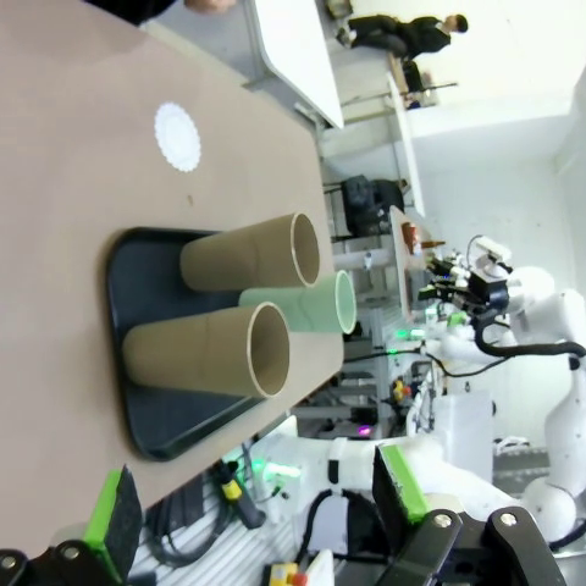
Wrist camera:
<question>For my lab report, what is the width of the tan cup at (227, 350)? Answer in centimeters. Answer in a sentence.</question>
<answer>The width of the tan cup at (227, 350) is 7 cm.</answer>
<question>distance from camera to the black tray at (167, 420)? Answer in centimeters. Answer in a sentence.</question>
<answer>The black tray at (167, 420) appears at a camera distance of 50 cm.</answer>
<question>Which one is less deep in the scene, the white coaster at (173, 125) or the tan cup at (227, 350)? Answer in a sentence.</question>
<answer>Between the white coaster at (173, 125) and the tan cup at (227, 350), the lens is nearest to the tan cup.</answer>
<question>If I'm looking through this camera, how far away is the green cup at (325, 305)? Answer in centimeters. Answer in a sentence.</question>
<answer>The green cup at (325, 305) sits 60 cm from the camera.</answer>
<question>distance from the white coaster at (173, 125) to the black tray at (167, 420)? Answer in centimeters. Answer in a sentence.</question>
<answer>From the white coaster at (173, 125) to the black tray at (167, 420) it is 38 cm.</answer>
